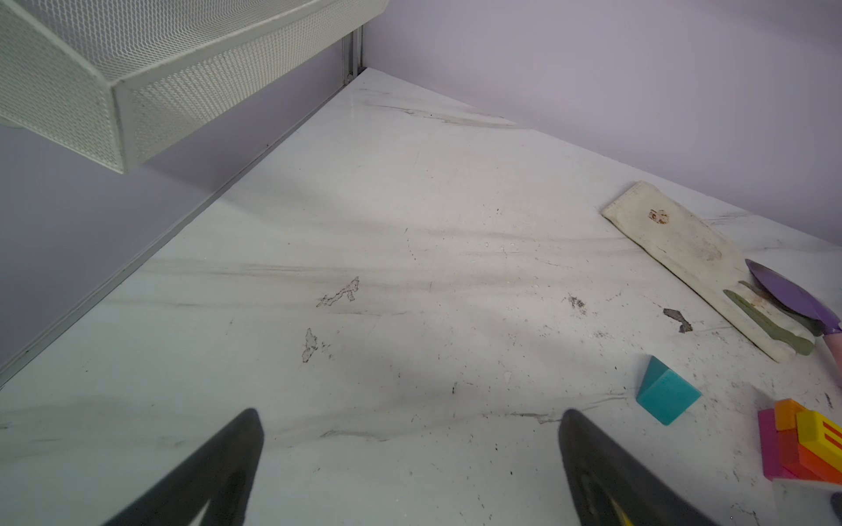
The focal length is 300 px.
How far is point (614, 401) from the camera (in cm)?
27.1
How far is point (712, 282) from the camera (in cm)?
36.6
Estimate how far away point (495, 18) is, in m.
0.46
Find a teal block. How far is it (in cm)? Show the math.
Pixel: (668, 395)
Endpoints: (648, 411), (677, 374)
Size in the image = √((677 - 648)² + (411 - 374)²) = 47 px
Real size ≈ 4.0 cm
Depth = focal length · real size / size in the image = 300 · 4.0 / 47 = 25.5 cm
